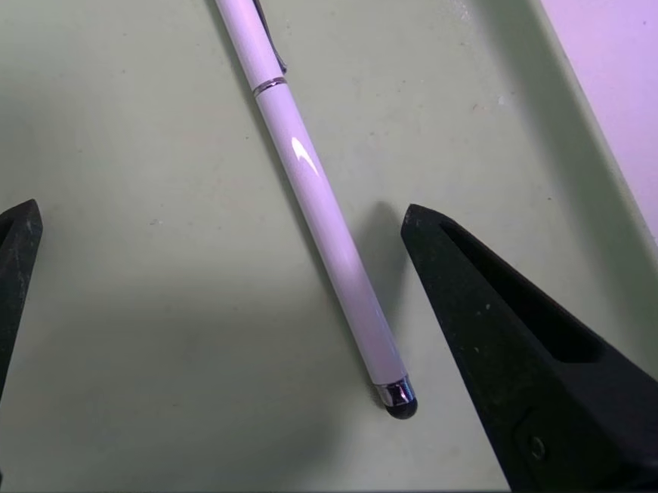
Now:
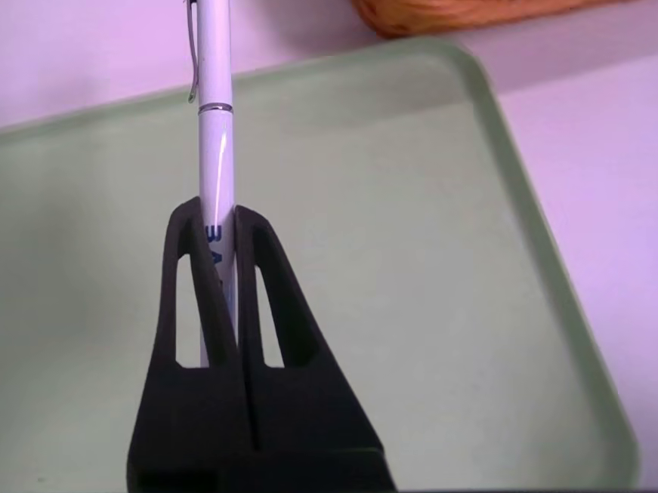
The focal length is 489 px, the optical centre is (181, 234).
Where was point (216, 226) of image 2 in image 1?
moved
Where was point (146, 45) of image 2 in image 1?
out of view
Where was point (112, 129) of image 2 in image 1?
out of view
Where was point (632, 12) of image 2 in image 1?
out of view
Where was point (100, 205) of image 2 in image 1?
out of view
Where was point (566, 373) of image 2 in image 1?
[584, 259]
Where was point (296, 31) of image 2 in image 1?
out of view
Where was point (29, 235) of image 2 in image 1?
out of view
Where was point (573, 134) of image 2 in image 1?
out of view
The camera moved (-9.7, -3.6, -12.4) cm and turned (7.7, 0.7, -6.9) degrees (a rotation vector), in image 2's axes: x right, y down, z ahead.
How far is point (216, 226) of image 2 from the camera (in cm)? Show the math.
Same point in image 1: it moved, so can't triangulate
Depth by eye ≈ 12.6 cm
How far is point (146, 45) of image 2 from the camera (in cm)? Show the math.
Same point in image 1: out of view, so can't triangulate
Depth by eye ≈ 28.7 cm
